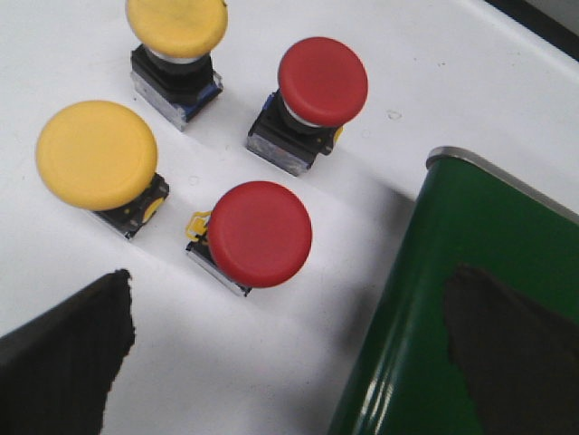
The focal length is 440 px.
> Going by the image alone, is the red button near (260, 226) on the right or the left of the yellow button near (95, 149)?
A) left
B) right
B
> If the robot picked up the yellow button near (95, 149), which way would it have to carry it in the image to reach the red button near (260, 226), down or up?
A) up
B) down
B
> Is the red button near (260, 226) narrow enough to be grasped by fingers that can open only to 8.3 cm?
A) Yes
B) No
A
